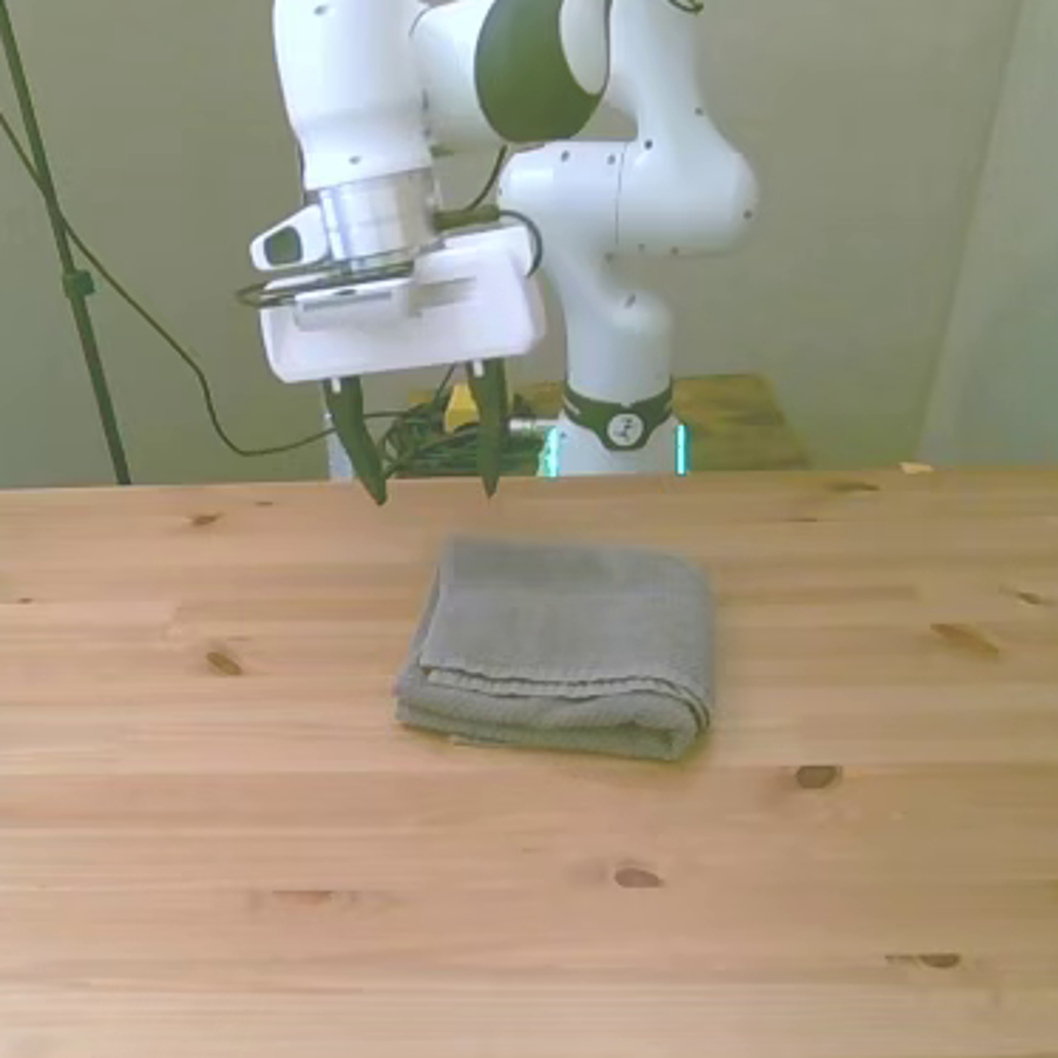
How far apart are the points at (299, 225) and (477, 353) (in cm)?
14.3
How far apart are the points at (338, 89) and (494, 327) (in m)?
0.172
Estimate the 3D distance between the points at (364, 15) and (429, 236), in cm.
13.4
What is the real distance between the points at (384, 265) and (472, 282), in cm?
5.9
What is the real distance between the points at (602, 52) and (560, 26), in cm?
4.3
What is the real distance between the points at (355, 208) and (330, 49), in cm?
9.2
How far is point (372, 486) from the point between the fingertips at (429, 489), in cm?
4.2
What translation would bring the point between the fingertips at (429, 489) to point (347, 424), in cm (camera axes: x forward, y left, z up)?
-0.9, 5.9, 4.6
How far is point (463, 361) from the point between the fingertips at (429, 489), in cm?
10.5
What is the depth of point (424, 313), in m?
0.745
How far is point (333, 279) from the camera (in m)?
0.757
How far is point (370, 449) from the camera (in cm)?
82.0
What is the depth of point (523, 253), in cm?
72.0
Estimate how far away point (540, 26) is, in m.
0.682
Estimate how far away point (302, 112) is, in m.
0.697
